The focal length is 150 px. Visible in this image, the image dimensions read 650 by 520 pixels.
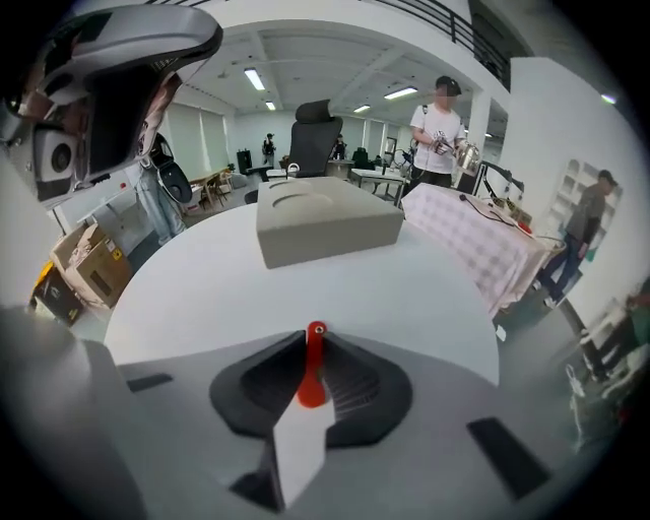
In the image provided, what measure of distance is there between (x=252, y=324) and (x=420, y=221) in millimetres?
850

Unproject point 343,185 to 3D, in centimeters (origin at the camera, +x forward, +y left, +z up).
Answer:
(26.5, -4.3, 13.6)

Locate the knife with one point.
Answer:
(311, 367)

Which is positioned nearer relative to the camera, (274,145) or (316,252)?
(316,252)

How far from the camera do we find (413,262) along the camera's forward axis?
16.8 centimetres

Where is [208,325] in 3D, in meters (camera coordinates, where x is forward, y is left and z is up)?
(0.109, 0.096, -0.058)

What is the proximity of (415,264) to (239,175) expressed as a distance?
5194mm

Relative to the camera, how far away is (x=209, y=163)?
3455 millimetres

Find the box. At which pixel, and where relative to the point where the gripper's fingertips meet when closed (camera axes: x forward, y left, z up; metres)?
(326,229), offset (0.045, -0.013, 0.083)

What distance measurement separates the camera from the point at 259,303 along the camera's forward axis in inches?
5.11

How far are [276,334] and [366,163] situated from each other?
17.673 ft

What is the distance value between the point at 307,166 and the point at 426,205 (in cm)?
87.6

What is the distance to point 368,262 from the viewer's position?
169 mm

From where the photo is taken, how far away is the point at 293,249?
15.5cm

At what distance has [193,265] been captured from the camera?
166 mm

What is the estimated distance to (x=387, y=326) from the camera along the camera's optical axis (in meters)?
0.111

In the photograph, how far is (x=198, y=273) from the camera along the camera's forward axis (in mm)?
155

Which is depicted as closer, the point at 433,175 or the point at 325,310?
the point at 325,310

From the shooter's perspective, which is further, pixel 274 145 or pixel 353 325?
pixel 274 145
